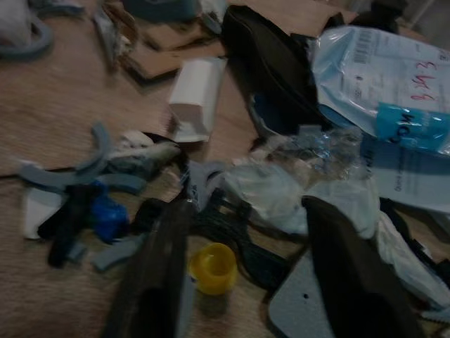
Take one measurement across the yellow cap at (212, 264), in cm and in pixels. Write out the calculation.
Real size ≈ 3.0 cm
Edge pixels: (212, 243), (212, 295)
Apparent size = 295 − 243 = 52 px
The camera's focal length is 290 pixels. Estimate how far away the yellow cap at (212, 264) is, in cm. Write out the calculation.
Distance from the camera = focal length × real size / apparent size = 290 × 3.0 / 52 = 16.7 cm
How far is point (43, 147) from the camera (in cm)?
21.6
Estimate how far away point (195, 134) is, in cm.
24.1
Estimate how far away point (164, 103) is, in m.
0.28
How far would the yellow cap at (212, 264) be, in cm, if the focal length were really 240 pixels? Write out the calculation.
Distance from the camera = focal length × real size / apparent size = 240 × 3.0 / 52 = 13.8 cm
